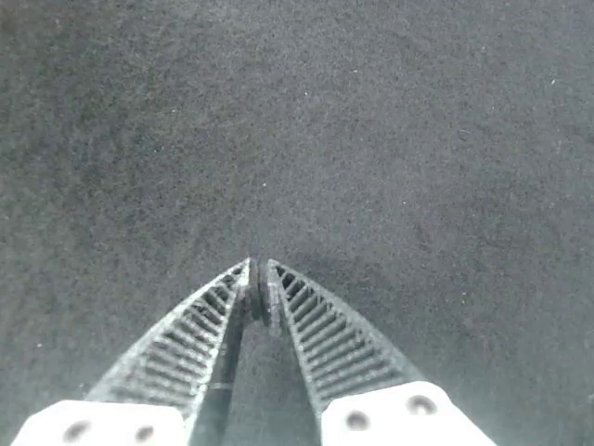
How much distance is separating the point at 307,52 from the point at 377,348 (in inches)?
5.01

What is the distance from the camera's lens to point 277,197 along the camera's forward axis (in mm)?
160

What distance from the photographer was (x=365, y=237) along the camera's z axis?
16.3 centimetres

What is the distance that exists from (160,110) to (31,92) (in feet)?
0.146

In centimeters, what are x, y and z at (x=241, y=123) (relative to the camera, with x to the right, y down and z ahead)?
(-1.9, -3.6, 16.3)

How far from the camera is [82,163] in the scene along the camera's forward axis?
0.149 m

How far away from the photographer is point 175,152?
0.156 m

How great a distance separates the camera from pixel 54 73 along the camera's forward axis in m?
0.153

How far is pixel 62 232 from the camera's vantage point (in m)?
0.144

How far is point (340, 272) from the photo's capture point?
0.521ft

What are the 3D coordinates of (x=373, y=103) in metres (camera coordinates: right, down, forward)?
(0.034, -0.047, 0.175)

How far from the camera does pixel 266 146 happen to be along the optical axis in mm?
163

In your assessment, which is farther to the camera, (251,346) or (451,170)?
(451,170)

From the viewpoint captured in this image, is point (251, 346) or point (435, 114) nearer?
point (251, 346)

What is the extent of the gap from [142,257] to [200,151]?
44mm

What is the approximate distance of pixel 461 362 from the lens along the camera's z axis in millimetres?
161

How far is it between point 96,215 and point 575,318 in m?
0.191

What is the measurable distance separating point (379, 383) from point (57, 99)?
0.143 meters

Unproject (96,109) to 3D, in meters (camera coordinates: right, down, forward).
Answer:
(-0.071, -0.039, 0.154)

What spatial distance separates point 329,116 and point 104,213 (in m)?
0.092

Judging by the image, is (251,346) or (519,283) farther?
(519,283)
